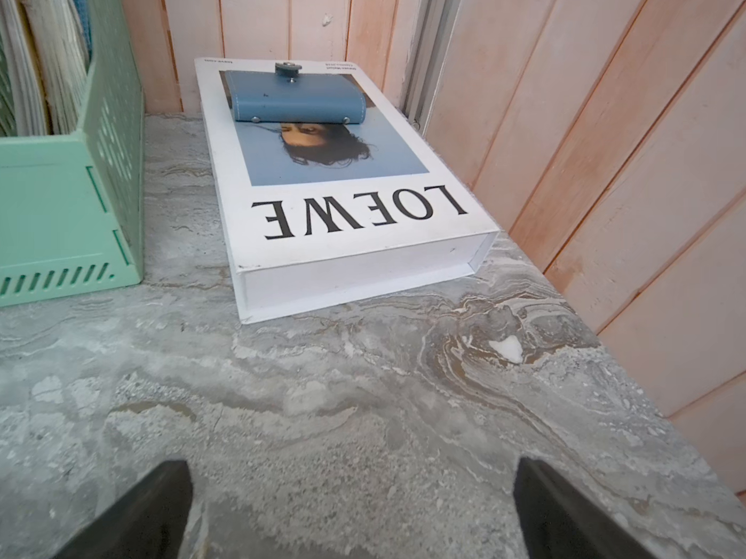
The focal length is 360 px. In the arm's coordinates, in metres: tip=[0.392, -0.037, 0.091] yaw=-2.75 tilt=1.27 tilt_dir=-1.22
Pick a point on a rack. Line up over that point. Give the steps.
Rack: pixel (2, 208)
Going straight down, the gripper lands at: (335, 547)
Offset right in the picture ≈ -0.164 m
Offset up in the picture ≈ 0.104 m
Picture right, in the arm's axes = (cos(yaw), sin(yaw)) = (cos(-2.75), sin(-2.75)) = (-0.924, -0.382)
Picture up, in the arm's axes = (-sin(yaw), cos(yaw)) = (0.382, -0.924)
Move = offset right × picture right + offset up × picture up = -0.164 × (-0.924, -0.382) + 0.104 × (0.382, -0.924) = (0.191, -0.033) m
Target = tip + move = (0.392, -0.037) + (0.191, -0.033) = (0.583, -0.070) m
Length of the move = √(0.191² + (-0.033)²) = 0.194 m
Lined up before moving (within 0.02 m)? 0.194 ≥ 0.02, so no
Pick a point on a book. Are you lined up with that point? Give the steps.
Book: pixel (345, 181)
Going straight down, the gripper lands at: (335, 547)
Offset right in the picture ≈ -0.005 m (measured in the arm's xy plane; from this camera angle, the point appears right of the landing spot)
Offset up in the picture ≈ 0.194 m
Picture right, in the arm's axes = (cos(yaw), sin(yaw)) = (cos(-2.75), sin(-2.75)) = (-0.924, -0.382)
Picture up, in the arm's axes = (-sin(yaw), cos(yaw)) = (0.382, -0.924)
Move = offset right × picture right + offset up × picture up = -0.005 × (-0.924, -0.382) + 0.194 × (0.382, -0.924) = (0.079, -0.177) m
Target = tip + move = (0.392, -0.037) + (0.079, -0.177) = (0.471, -0.214) m
Length of the move = √(0.079² + (-0.177)²) = 0.194 m
Lined up (within 0.02 m)? 0.194 ≥ 0.02, so no
